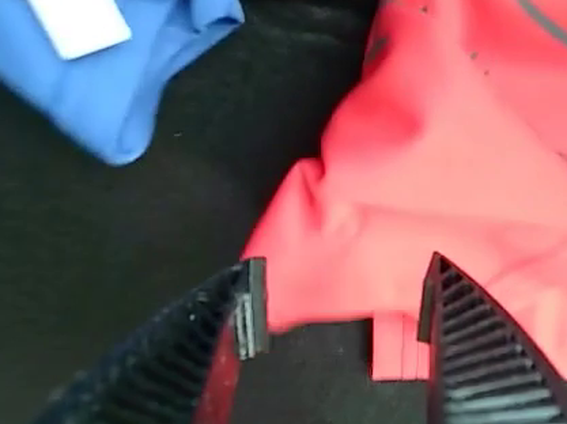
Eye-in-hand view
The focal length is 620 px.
- What's the distance from my viewpoint to the spot at pixel (144,404)? Reply in plain English.
- The spot at pixel (144,404) has a depth from the camera of 0.091 metres.
- What's the distance from my viewpoint to the spot at pixel (82,268)? Reply in plain English.
- The spot at pixel (82,268) has a depth from the camera of 0.202 metres.
- What's the distance from my viewpoint to the spot at pixel (76,328)? Reply in plain English.
- The spot at pixel (76,328) has a depth from the camera of 0.213 metres.
- What's the distance from my viewpoint to the spot at pixel (286,377)? Reply in plain English.
- The spot at pixel (286,377) has a depth from the camera of 0.223 metres.
- What's the distance from my viewpoint to the spot at pixel (237,67)? Reply in plain English.
- The spot at pixel (237,67) has a depth from the camera of 0.173 metres.
